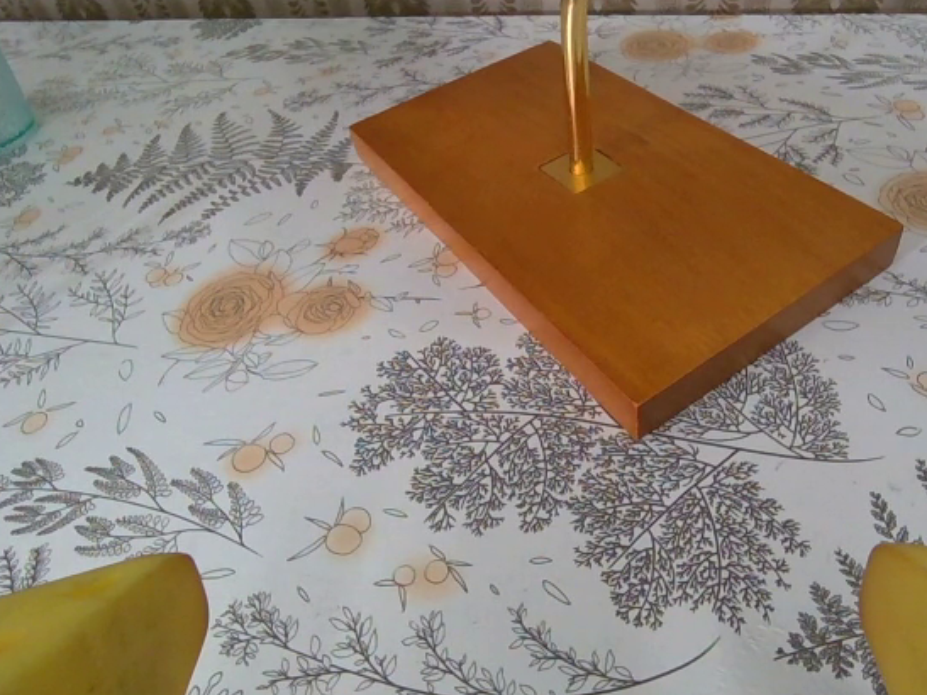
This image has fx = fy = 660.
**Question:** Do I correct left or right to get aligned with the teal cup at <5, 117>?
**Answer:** left

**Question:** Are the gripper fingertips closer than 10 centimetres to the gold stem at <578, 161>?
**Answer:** no

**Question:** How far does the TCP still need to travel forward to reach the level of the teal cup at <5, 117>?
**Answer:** 32.1 centimetres

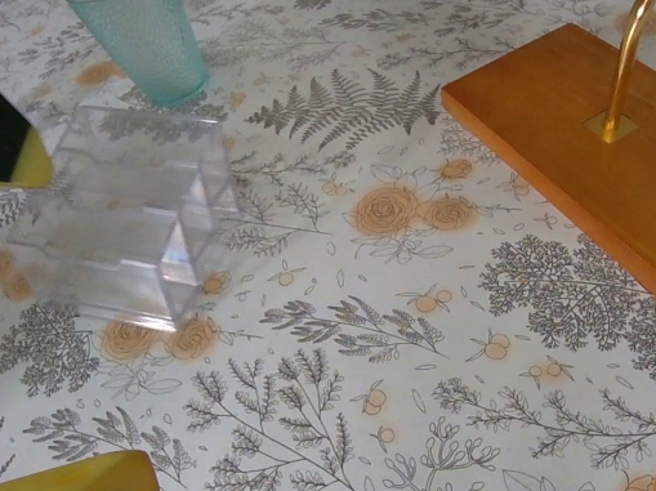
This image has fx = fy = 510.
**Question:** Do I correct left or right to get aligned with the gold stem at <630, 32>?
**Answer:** right

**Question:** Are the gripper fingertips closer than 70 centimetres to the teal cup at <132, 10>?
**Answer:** yes

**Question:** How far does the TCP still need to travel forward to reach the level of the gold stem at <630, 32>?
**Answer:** 22.6 centimetres

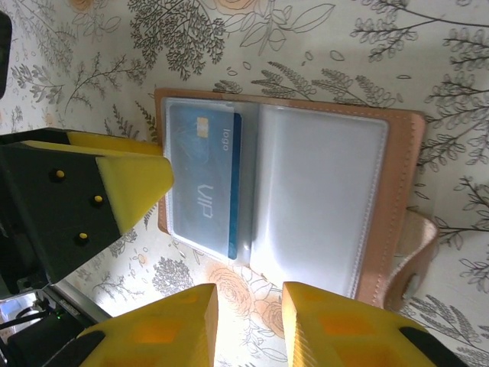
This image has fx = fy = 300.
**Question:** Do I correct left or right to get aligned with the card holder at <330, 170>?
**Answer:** right

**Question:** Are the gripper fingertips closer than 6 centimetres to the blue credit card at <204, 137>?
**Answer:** no

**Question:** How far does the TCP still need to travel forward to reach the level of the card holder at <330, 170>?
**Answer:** 5.6 centimetres

